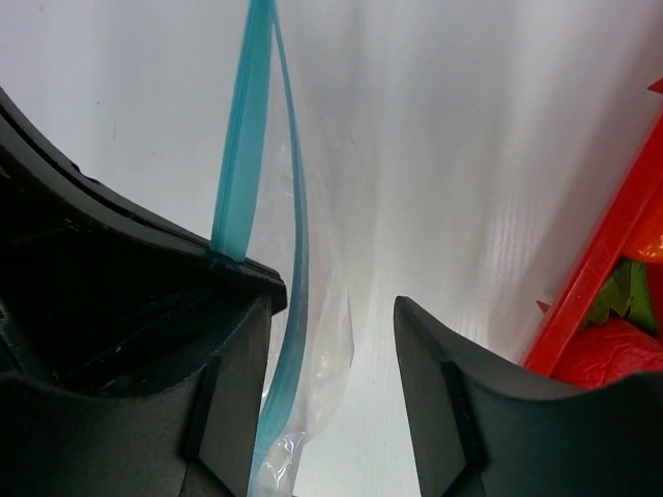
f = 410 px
Operator: Fingertips to the red rectangular plastic tray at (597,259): how far?
Robot: 0.142 m.
Operator: how far left-right is the red fruit at (602,354) relative to the hand
Robot: Right 0.151 m.
Operator: Please estimate how far the red fruit at (602,354) lies ahead of the gripper tips along its pointing axis.
Robot: 0.019 m.
